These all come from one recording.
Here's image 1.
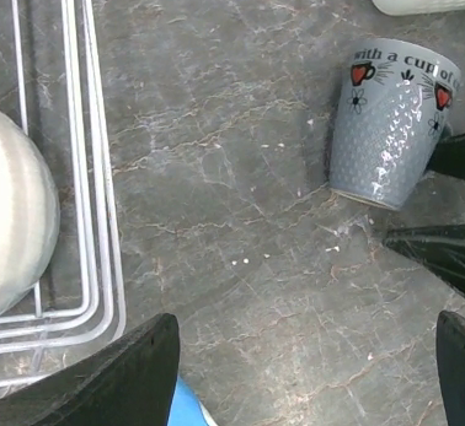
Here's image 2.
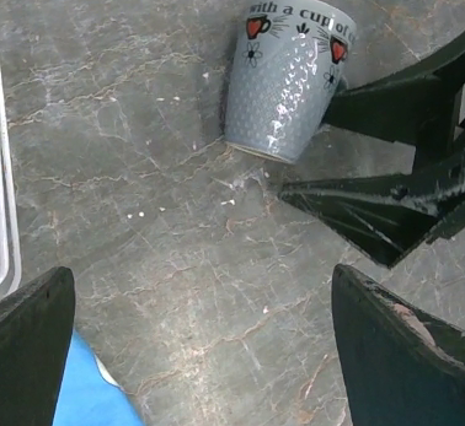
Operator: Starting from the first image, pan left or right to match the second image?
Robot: right
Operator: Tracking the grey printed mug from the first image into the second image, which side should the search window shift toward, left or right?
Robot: left
